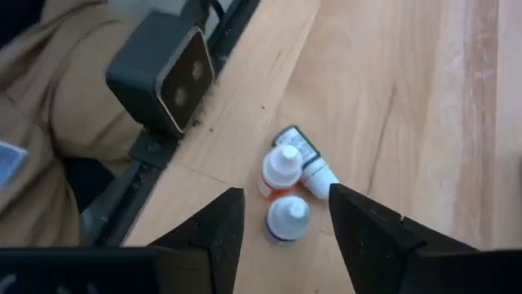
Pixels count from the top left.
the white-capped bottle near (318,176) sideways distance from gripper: 1.8 centimetres to the right
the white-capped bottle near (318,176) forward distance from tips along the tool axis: 2.4 centimetres
